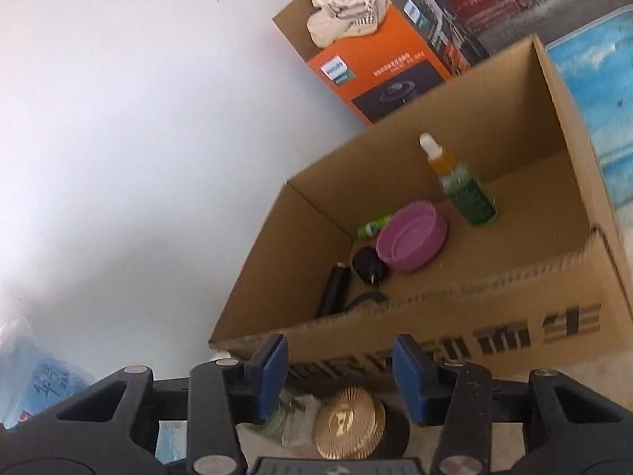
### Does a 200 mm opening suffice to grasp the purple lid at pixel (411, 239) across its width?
Yes.

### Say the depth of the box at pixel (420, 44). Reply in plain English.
From the viewpoint of this photo, the box at pixel (420, 44) is 1183 mm away.

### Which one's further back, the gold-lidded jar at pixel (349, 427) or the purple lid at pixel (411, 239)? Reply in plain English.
Comparing the gold-lidded jar at pixel (349, 427) with the purple lid at pixel (411, 239), the object at greater depth is the purple lid.

